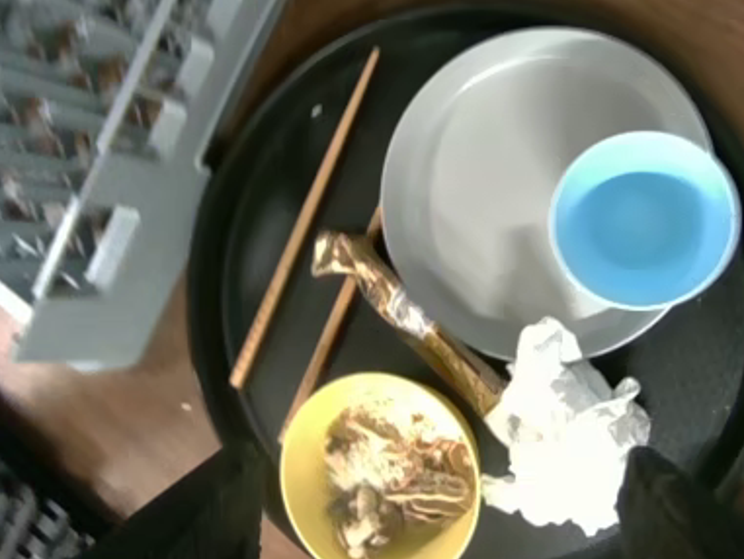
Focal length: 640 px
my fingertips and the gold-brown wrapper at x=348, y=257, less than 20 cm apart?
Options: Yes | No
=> No
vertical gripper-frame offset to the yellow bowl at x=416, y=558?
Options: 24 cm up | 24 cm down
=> 24 cm down
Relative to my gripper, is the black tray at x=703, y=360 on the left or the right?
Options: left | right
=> right
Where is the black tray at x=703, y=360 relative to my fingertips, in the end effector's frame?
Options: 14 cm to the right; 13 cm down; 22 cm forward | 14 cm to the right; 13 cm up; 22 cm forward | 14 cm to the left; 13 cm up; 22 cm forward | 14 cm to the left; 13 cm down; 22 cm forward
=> 14 cm to the right; 13 cm down; 22 cm forward
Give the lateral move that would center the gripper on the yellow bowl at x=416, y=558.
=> 1 cm to the left.
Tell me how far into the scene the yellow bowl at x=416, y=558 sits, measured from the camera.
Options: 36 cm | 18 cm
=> 36 cm
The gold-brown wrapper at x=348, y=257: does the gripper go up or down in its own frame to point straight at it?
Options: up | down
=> down
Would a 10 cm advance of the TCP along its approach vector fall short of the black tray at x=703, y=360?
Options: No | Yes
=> Yes
